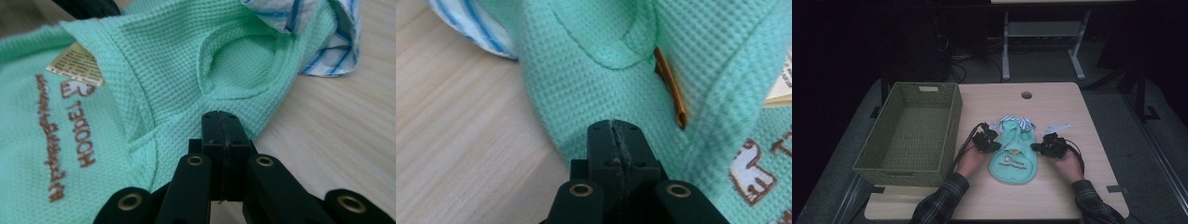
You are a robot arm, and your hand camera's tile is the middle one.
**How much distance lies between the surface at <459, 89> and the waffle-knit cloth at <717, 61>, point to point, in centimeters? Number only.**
10.3

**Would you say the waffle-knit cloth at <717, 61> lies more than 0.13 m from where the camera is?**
no

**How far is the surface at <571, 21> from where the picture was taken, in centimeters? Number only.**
12.2

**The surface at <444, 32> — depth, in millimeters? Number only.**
133

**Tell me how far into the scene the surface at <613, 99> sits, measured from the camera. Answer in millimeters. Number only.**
101

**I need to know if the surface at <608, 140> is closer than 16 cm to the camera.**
yes

